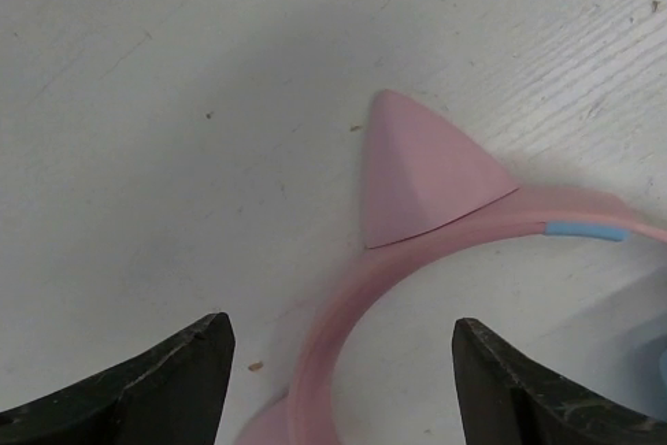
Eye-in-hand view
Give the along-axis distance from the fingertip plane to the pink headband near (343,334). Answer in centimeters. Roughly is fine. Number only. 3
